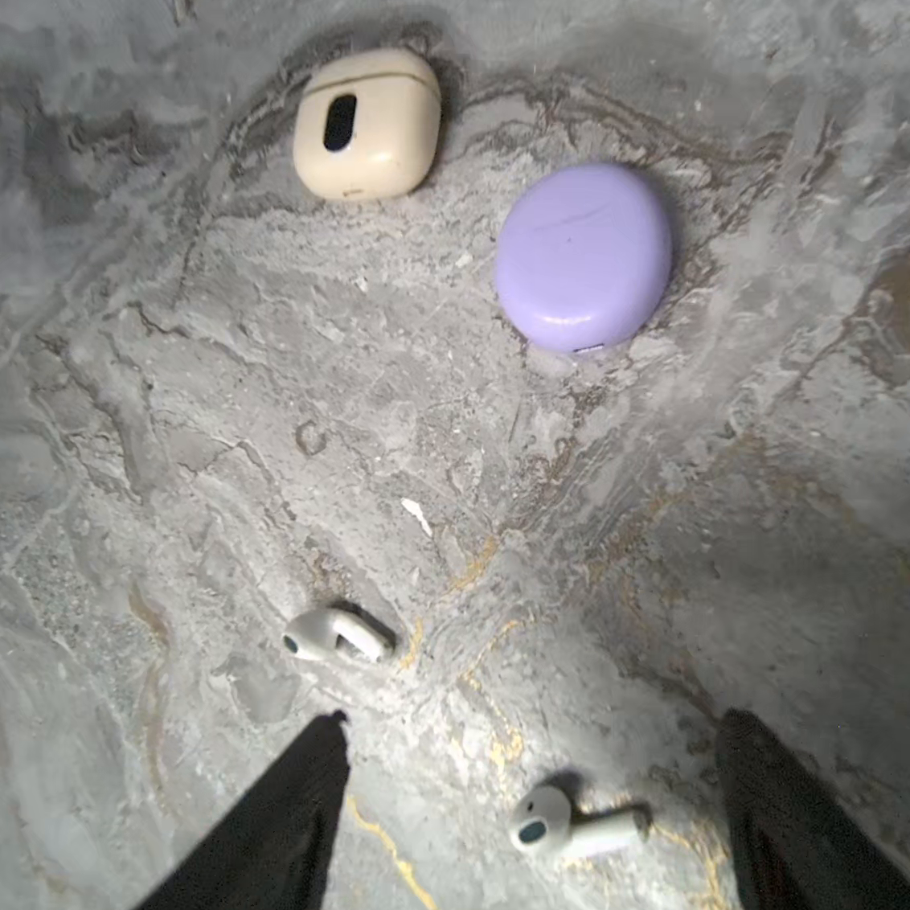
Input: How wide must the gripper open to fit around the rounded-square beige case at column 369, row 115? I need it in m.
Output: That'd be about 0.050 m.
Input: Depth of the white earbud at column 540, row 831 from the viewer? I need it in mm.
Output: Roughly 125 mm.
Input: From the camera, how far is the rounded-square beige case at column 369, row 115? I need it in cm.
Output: I'd estimate 17.2 cm.
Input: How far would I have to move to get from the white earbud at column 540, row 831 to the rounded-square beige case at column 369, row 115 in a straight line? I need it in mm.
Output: Best guess: 195 mm.
